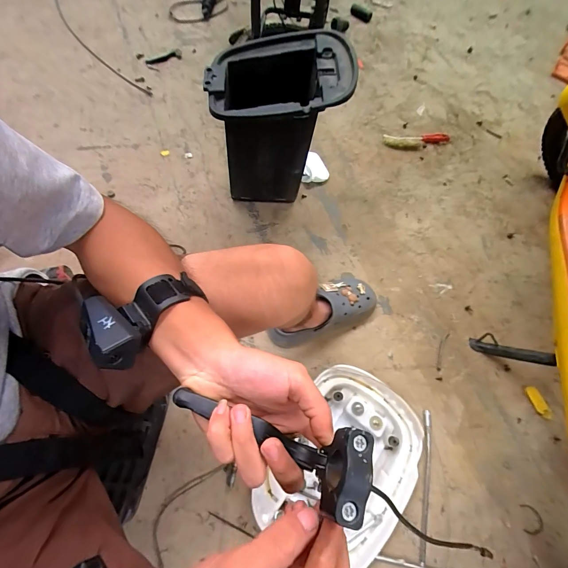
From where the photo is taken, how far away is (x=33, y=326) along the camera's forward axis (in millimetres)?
347

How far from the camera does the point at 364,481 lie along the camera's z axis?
17.7cm

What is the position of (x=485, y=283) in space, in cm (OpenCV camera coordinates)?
(54.4, -0.1, 84.5)

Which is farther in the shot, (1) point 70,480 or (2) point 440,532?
(2) point 440,532

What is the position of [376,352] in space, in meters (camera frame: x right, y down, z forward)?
(0.222, 0.164, 0.748)

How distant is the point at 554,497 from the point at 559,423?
0.501 feet

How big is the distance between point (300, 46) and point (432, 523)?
0.98 metres

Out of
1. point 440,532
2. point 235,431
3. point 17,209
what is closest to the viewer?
point 235,431

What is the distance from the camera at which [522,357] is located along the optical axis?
0.69m

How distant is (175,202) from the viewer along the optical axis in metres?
0.86

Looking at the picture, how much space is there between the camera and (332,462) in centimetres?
19.9

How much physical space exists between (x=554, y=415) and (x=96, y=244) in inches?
37.31

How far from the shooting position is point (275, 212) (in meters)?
0.87

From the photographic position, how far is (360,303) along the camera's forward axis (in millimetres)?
735

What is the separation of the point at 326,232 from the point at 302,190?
14.6 centimetres

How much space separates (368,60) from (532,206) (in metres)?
0.73

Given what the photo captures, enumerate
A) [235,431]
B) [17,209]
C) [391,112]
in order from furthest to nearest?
1. [391,112]
2. [17,209]
3. [235,431]

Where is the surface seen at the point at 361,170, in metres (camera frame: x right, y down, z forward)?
(0.237, -0.346, 0.953)

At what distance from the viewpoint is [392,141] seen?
0.99 metres

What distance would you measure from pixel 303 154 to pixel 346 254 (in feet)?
0.95

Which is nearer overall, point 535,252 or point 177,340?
point 177,340

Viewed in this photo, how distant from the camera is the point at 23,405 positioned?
0.32m

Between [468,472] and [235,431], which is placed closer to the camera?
[235,431]
